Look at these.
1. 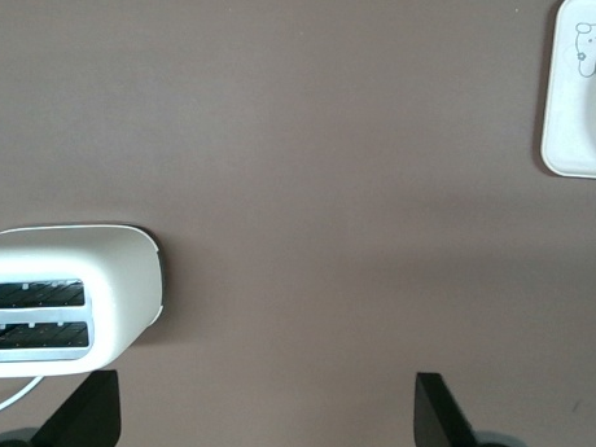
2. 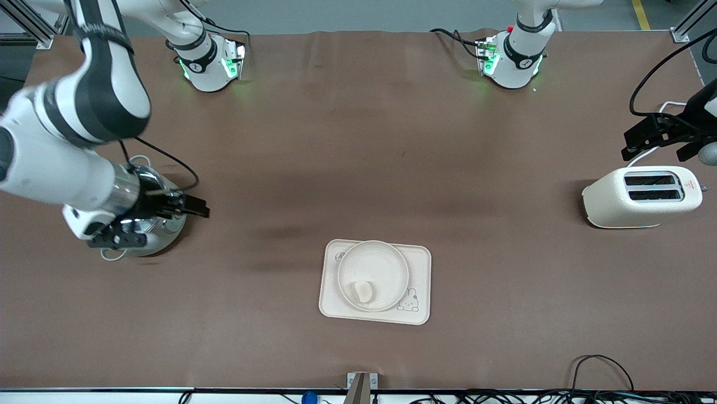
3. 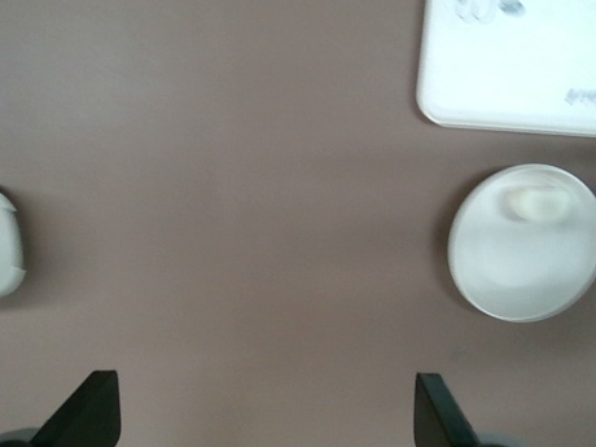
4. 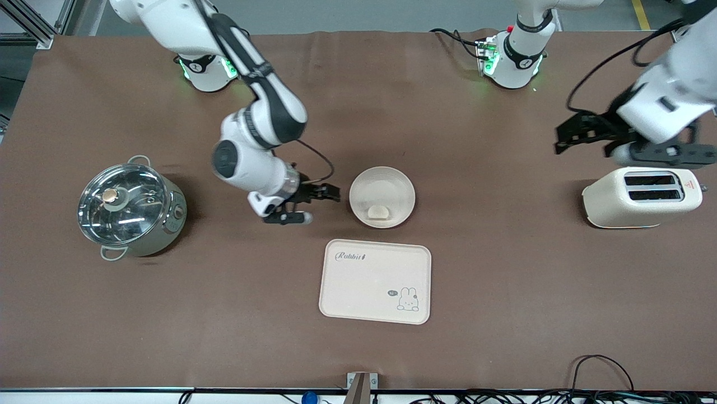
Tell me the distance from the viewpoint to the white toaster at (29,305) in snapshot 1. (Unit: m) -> Looks like 0.510 meters.
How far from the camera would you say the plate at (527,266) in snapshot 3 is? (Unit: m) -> Maybe 0.645 meters.
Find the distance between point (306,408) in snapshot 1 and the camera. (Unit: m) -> It's roughly 0.665 meters from the lens.
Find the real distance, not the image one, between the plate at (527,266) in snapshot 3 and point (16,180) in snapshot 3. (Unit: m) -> approx 0.632 meters
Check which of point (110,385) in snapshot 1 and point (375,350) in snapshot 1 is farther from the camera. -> Point (375,350) in snapshot 1 is the farther one.
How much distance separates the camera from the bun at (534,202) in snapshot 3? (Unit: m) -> Roughly 0.623 meters from the viewpoint.
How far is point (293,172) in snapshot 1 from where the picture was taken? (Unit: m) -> Approximately 0.623 meters.
